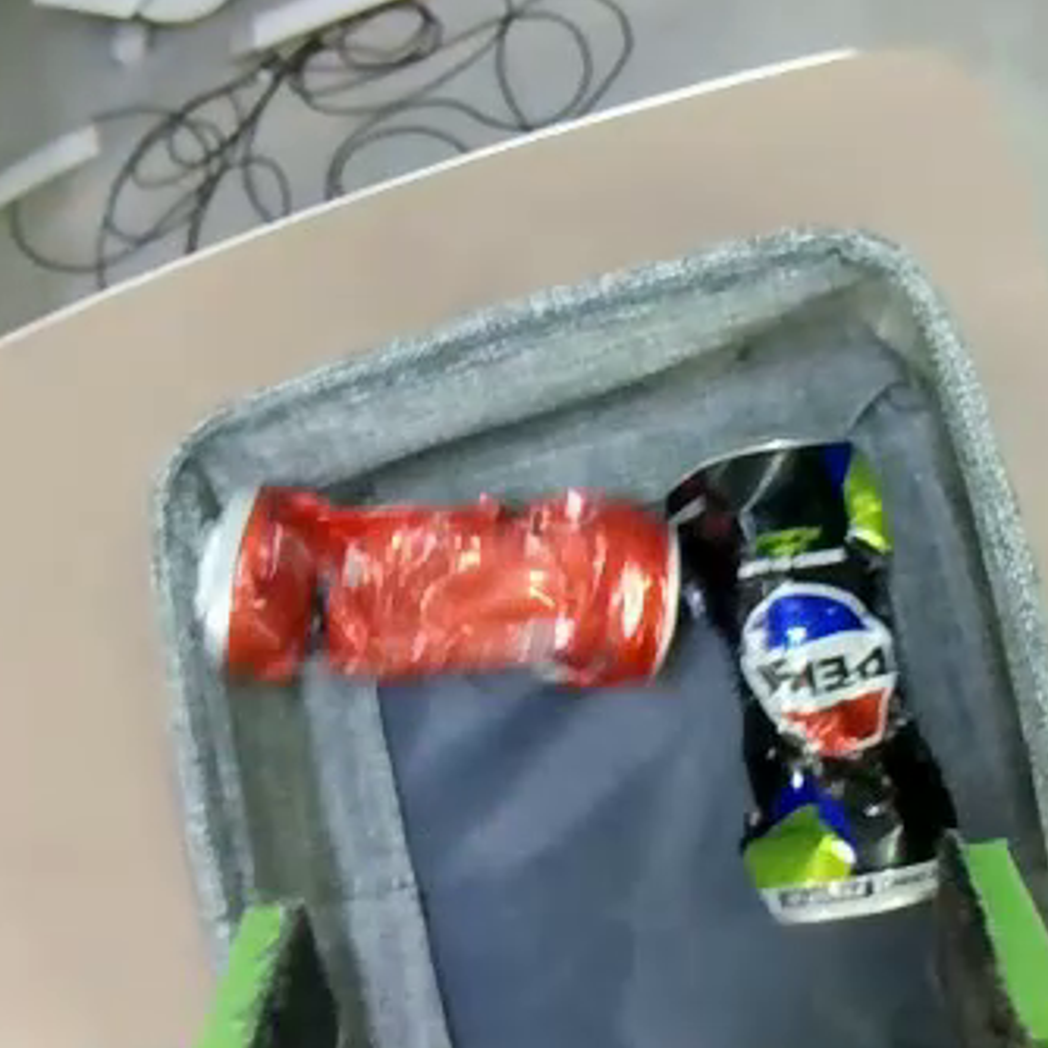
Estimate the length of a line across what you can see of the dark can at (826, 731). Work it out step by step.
Real size ≈ 12.7 cm
Opposite edges: (763, 446), (867, 915)
Size in the image = √((867 − 763)² + (915 − 446)²) = 480 px
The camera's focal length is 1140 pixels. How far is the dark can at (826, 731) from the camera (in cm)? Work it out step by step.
Depth = focal length × real size / size in the image = 1140 × 12.7 / 480 = 30.2 cm
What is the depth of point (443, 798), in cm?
35.4
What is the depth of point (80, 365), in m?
0.422
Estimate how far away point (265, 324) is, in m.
0.403
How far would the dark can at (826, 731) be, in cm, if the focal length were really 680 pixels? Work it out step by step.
Depth = focal length × real size / size in the image = 680 × 12.7 / 480 = 18.0 cm
